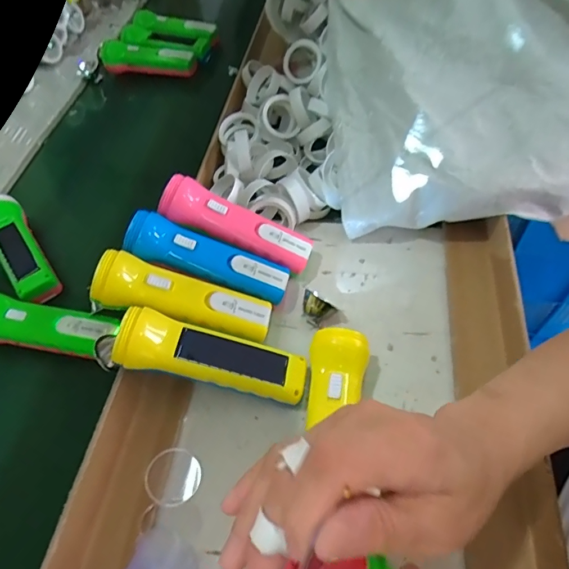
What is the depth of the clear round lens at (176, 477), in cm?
35.4
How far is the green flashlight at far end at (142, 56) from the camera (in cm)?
76.0
